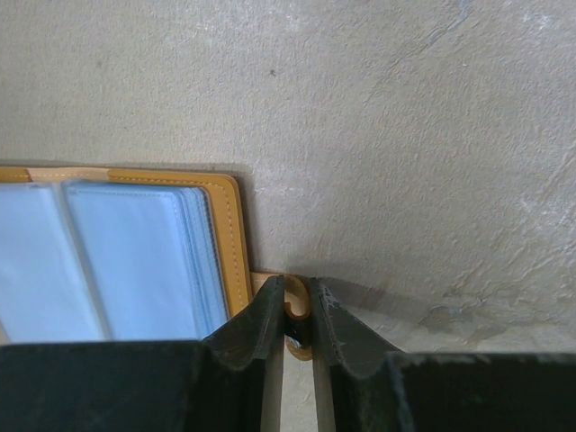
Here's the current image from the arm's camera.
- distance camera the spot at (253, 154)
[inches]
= 5.5
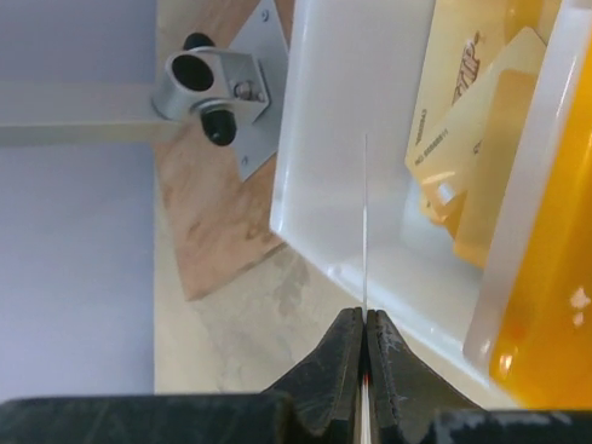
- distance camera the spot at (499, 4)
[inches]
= 8.1
